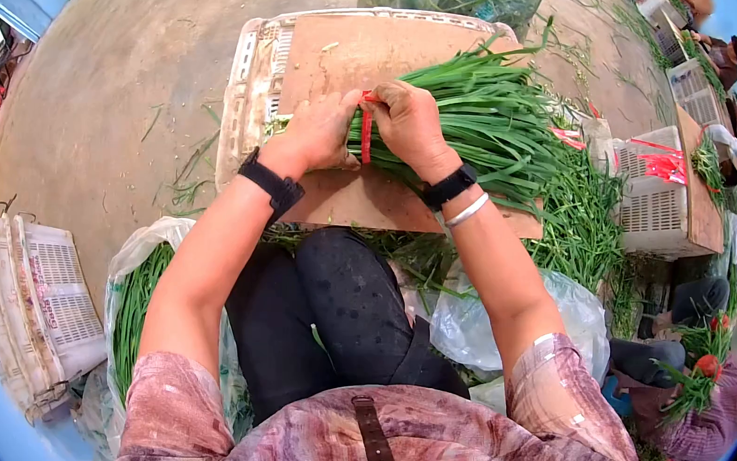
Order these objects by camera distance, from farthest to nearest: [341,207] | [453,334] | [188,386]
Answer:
1. [453,334]
2. [341,207]
3. [188,386]

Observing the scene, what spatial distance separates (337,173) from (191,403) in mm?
346

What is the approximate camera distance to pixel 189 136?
0.755 metres

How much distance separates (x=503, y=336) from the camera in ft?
0.896

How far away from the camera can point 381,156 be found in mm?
375

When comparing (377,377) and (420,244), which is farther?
(420,244)

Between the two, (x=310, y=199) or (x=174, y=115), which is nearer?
(x=310, y=199)

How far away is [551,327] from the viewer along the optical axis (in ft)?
0.756

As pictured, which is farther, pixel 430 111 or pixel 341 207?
pixel 341 207

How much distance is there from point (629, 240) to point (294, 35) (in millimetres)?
1173

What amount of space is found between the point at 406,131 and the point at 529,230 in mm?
287

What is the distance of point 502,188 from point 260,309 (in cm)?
38.8

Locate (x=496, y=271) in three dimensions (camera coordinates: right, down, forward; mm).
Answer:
(131, 43, 272)

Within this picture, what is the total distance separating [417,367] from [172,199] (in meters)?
0.833

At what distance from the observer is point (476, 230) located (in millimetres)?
277

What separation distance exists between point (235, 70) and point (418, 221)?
1.375 ft

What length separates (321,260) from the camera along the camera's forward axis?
15.20 inches

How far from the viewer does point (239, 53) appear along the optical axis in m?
0.424

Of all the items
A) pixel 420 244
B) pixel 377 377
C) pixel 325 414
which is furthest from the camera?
pixel 420 244

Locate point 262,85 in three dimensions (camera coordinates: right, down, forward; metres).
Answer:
(-0.182, -0.247, 0.421)

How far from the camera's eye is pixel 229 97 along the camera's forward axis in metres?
0.416

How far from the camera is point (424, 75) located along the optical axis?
13.54 inches

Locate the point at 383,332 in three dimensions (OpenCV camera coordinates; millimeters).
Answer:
(21, 140, 374)
